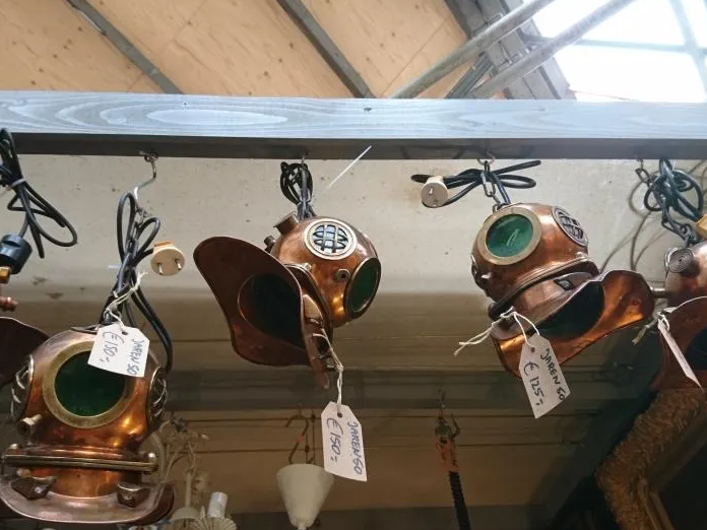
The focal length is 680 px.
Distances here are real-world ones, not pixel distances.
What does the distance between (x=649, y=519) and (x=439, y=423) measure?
676 mm

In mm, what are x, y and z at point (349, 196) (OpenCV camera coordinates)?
(-11, -189, 1886)

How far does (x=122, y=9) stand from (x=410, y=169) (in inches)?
58.9

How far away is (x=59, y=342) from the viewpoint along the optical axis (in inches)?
41.8

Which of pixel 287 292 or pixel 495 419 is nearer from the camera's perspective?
pixel 287 292

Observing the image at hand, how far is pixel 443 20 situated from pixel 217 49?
2.97 ft

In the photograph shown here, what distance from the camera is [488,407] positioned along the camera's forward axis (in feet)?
7.24

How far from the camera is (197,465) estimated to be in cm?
188

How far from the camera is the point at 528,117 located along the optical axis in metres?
1.51

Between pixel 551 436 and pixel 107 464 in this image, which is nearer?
pixel 107 464

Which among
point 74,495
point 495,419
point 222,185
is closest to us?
point 74,495

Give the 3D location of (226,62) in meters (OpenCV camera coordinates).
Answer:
(-0.52, -0.83, 2.77)

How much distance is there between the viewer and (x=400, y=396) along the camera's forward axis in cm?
213

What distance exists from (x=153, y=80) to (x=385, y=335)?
153 centimetres

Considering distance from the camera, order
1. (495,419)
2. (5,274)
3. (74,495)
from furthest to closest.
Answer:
(495,419) → (5,274) → (74,495)

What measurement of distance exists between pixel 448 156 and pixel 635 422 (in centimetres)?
115

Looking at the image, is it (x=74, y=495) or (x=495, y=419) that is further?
(x=495, y=419)

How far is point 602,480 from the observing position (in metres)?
2.24

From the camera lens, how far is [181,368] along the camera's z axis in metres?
2.11

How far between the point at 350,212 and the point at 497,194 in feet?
1.43

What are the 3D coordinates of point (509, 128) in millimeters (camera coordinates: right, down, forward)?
(333, -293, 1481)

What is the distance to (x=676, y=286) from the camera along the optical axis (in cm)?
129

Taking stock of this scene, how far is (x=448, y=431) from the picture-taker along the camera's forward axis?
2.12 metres
